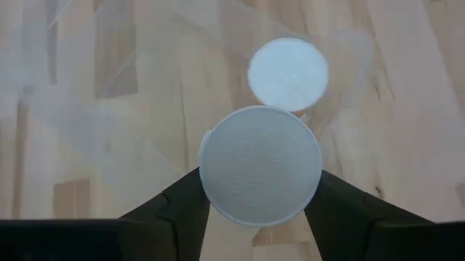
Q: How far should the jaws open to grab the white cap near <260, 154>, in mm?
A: I'd estimate 44 mm.
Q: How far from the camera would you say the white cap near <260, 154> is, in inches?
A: 3.4 in from the camera.
